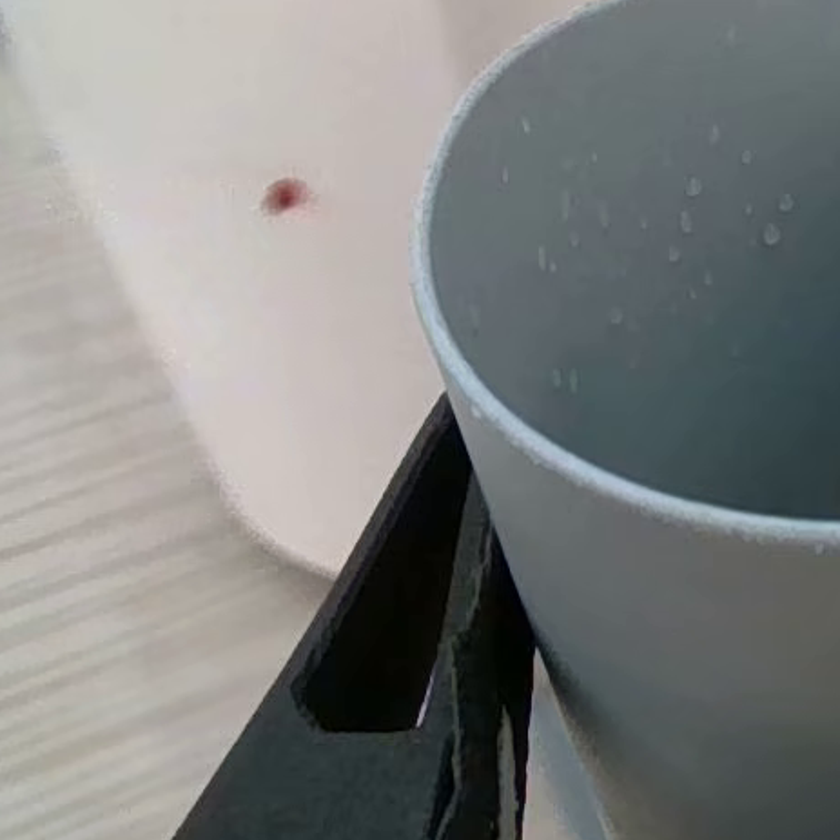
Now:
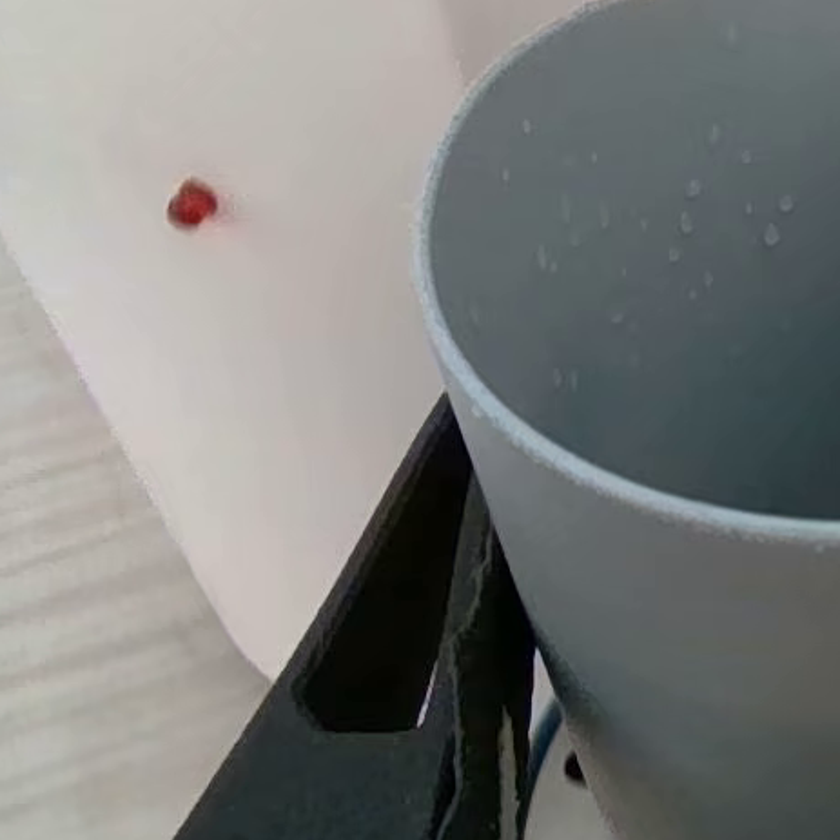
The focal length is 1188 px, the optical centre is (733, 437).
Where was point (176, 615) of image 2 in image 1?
[205, 521]
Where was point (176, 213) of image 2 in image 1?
[270, 200]
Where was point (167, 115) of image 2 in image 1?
[265, 133]
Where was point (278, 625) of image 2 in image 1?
[307, 509]
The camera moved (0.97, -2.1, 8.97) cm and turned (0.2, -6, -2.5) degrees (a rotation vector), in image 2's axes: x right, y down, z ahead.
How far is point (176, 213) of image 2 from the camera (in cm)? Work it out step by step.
Match in image 1: (270, 200)
Lens distortion: small
Corrected for the turn = (270, 200) rotated by (-0.2, 6, 2.5) degrees = (419, 196)
Shift in x = 419 - 176 = 243 px
Pixels from centre = 419 - 733 = -314 px
Depth = (focal length × move right - pixels from centre × move ahead) / shift = (1188 × 0.97 - (-314) × 8.97) / 243 = (1152.36 - (-2816.58)) / 243 = 3968.94 / 243 = 16.3 cm
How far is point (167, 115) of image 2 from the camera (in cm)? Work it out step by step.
Match in image 1: (265, 133)
Lens distortion: small
Corrected for the turn = (265, 133) rotated by (-0.2, 6, 2.5) degrees = (417, 131)
Shift in x = 417 - 167 = 250 px
Pixels from centre = 417 - 733 = -316 px
Depth = (focal length × move right - pixels from centre × move ahead) / shift = (1188 × 0.97 - (-316) × 8.97) / 250 = (1152.36 - (-2834.52)) / 250 = 3986.88 / 250 = 15.9 cm
